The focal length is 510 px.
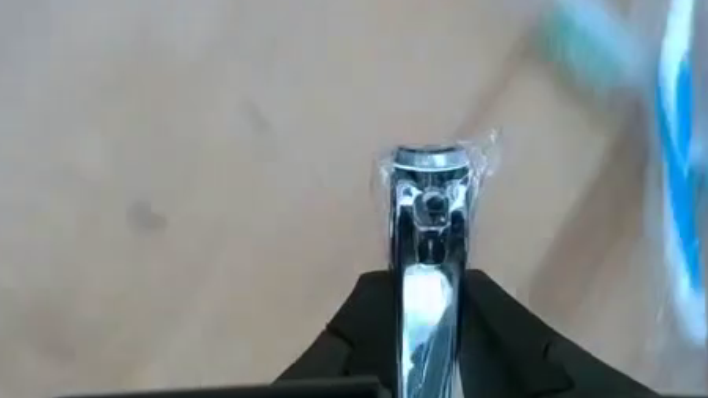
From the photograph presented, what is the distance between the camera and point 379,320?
0.262 ft

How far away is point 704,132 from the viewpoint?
0.163 m

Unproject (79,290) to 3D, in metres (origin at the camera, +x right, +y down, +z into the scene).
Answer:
(-0.092, 0.031, 0.176)

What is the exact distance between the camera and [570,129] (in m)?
0.166

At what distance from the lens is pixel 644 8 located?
0.163m

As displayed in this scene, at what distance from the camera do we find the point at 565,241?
0.550 feet

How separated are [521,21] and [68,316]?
0.181 metres

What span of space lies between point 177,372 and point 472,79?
0.459ft

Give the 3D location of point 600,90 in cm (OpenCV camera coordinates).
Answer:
(8.2, -3.6, 16.4)

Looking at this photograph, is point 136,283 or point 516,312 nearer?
point 516,312

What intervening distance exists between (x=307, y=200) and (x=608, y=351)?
0.376 feet

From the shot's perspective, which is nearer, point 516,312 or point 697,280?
point 516,312

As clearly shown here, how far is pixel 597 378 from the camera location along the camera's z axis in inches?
2.41

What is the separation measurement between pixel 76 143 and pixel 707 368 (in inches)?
8.93

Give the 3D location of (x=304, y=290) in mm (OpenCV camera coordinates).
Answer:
(-16, 31, 172)

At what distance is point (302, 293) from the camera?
0.566 ft

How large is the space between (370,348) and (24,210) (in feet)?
0.506

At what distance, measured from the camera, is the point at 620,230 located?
16.7 centimetres

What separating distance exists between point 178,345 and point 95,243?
4.4cm

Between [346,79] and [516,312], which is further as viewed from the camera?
[346,79]

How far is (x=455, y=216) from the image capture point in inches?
3.84
